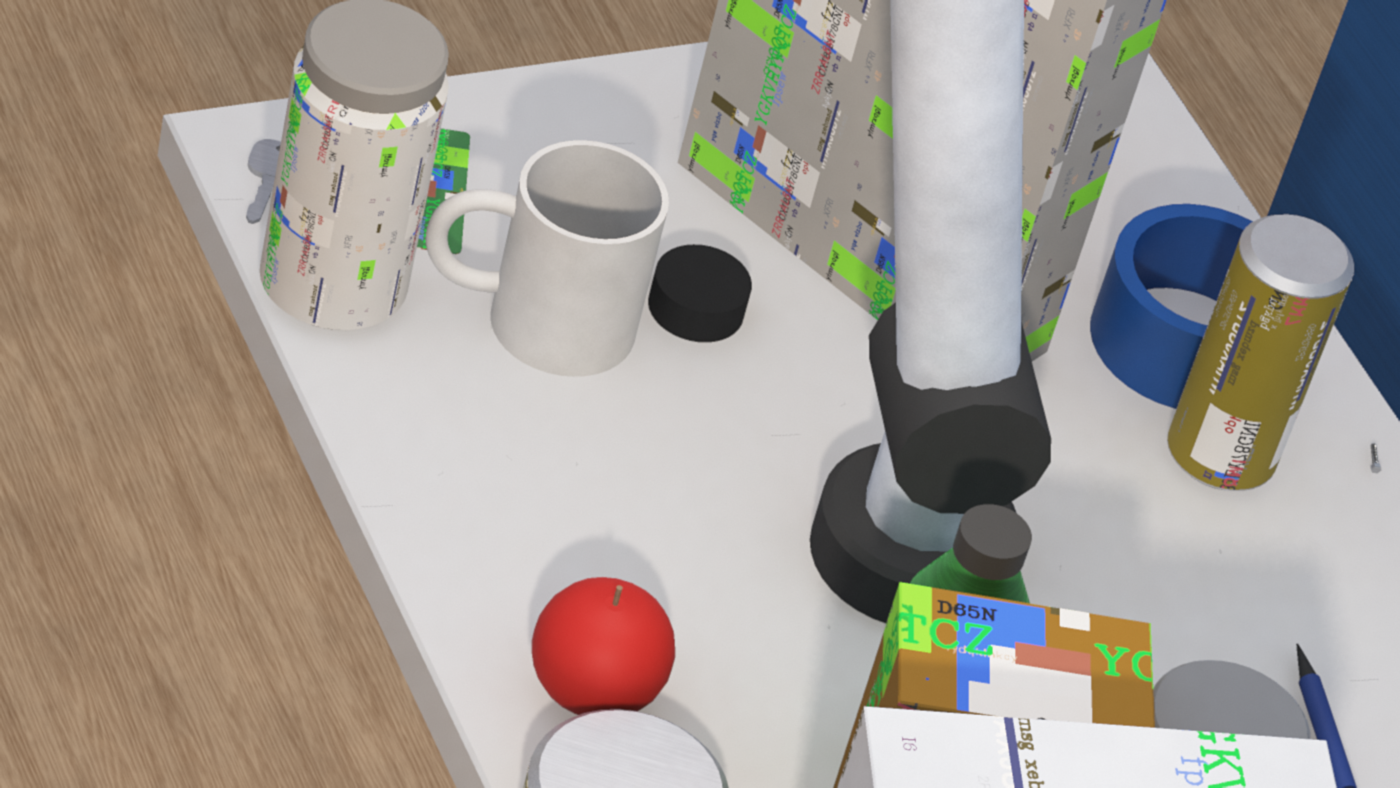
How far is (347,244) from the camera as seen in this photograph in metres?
2.065

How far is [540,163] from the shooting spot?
2.097m

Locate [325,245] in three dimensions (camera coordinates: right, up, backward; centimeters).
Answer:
(-16.7, 6.6, -206.7)

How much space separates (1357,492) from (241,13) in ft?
4.074

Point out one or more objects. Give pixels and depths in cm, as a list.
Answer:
- can (1260, 352): 208.1 cm
- cap (699, 293): 214.5 cm

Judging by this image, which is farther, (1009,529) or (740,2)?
(740,2)

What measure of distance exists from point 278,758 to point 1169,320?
78.1cm

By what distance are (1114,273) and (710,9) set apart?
1154 mm

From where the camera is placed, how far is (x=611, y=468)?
208.1 cm

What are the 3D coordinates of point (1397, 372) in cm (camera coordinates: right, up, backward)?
(38.0, 1.2, -251.6)

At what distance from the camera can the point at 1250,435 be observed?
6.943ft

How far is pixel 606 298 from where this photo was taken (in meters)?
2.086

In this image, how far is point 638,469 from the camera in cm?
208.4

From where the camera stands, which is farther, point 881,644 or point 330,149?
point 330,149

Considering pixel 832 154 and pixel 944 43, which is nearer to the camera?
pixel 944 43

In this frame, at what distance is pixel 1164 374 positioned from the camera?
2168 millimetres

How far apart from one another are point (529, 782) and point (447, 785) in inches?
33.18

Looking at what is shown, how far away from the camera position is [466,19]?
10.606 feet
